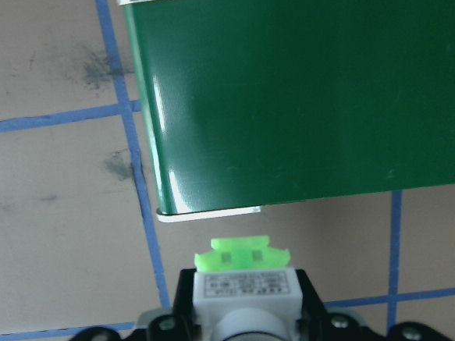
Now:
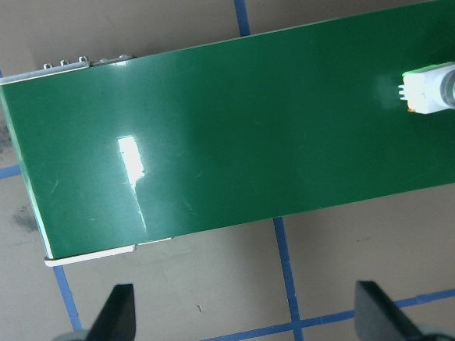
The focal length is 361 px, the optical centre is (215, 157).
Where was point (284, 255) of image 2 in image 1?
[395, 226]
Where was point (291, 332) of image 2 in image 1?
[385, 304]
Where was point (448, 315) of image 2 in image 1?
out of view
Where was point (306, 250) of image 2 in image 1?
[419, 223]
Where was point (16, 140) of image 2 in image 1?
[141, 72]
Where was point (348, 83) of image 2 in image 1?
out of view
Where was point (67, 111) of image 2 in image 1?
[208, 42]
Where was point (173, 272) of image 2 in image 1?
[272, 235]
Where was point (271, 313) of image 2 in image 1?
[369, 284]
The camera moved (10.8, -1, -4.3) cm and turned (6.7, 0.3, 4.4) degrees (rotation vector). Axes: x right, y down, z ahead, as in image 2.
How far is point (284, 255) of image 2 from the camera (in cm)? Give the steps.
In image 1: (395, 226)
Lens distortion: small
Corrected for the turn = (395, 226) rotated by (-6.7, -0.3, -4.4) degrees = (404, 256)
Parallax in x = 404 - 284 = 120 px
Pixels from centre = 404 - 215 = 189 px
Depth = (focal length * move right - pixels from centre * move ahead) / parallax = (361 * 10.8 - 189 * (-4.3)) / 120 = (3898.8 - (-812.7)) / 120 = 4711.5 / 120 = 39.3 cm
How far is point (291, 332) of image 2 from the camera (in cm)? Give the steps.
In image 1: (385, 304)
Lens distortion: small
Corrected for the turn = (385, 304) rotated by (-6.7, -0.3, -4.4) degrees = (405, 341)
Parallax in x = 405 - 291 = 114 px
Pixels from centre = 405 - 215 = 190 px
Depth = (focal length * move right - pixels from centre * move ahead) / parallax = (361 * 10.8 - 190 * (-4.3)) / 114 = (3898.8 - (-817)) / 114 = 4715.8 / 114 = 41.4 cm
